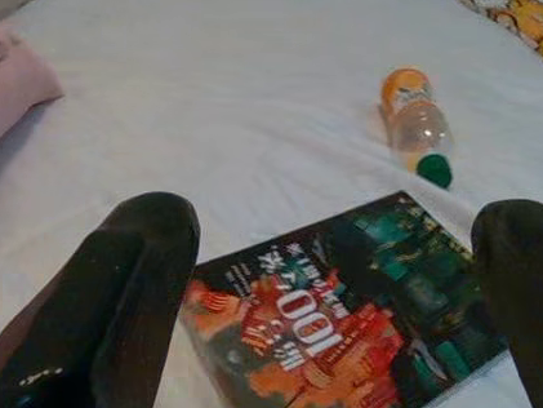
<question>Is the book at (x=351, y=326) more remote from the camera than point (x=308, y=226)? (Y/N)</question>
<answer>N</answer>
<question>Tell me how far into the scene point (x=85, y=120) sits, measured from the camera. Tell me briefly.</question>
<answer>The camera is 0.55 meters from point (x=85, y=120).</answer>
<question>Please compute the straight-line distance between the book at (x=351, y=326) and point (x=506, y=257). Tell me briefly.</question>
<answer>That's roughly 0.26 meters.</answer>
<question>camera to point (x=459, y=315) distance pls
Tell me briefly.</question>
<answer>Somewhere near 0.35 meters.</answer>
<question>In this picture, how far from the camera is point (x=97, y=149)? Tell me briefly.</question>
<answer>About 0.51 meters.</answer>
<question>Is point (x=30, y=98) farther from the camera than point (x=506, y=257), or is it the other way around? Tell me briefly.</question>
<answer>Point (x=30, y=98), it's more distant.</answer>
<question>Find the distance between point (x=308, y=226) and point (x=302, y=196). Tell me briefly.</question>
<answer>0.06 meters</answer>
